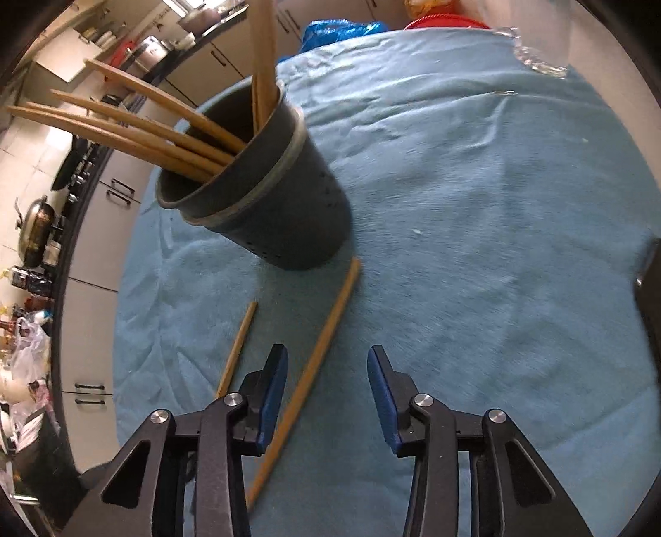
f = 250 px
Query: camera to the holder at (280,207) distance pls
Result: 0.110 m
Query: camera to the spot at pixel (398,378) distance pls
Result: 0.092 m
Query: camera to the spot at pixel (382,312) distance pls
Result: 0.148 m
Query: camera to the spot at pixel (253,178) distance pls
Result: 0.089 m
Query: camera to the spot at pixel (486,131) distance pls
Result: 0.143 m
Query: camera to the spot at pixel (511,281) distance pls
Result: 0.121 m
